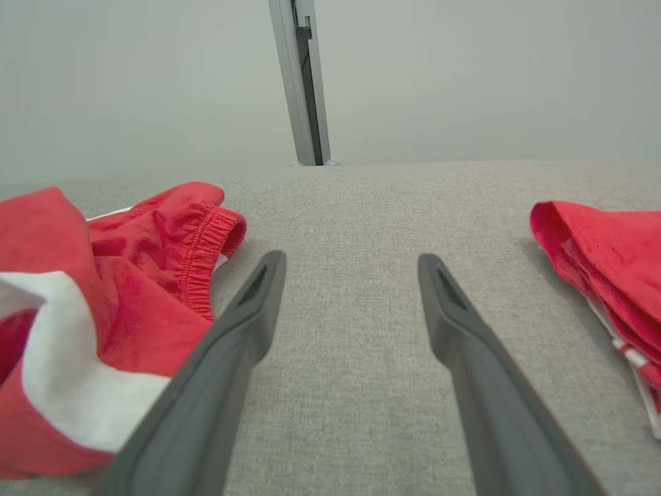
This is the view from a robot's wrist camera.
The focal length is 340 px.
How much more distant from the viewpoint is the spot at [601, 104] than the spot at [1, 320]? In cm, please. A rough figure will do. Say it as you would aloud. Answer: forty-three centimetres
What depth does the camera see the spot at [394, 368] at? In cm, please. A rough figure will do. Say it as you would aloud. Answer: seventeen centimetres
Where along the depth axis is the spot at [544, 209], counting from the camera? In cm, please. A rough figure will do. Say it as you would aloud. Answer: twenty-one centimetres
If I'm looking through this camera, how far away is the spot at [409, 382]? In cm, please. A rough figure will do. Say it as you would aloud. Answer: sixteen centimetres
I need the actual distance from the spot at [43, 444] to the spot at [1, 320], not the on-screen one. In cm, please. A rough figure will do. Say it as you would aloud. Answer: five centimetres
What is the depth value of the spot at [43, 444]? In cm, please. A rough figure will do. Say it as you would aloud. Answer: eleven centimetres
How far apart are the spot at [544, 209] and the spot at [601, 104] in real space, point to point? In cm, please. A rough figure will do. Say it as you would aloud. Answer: fifty-six centimetres
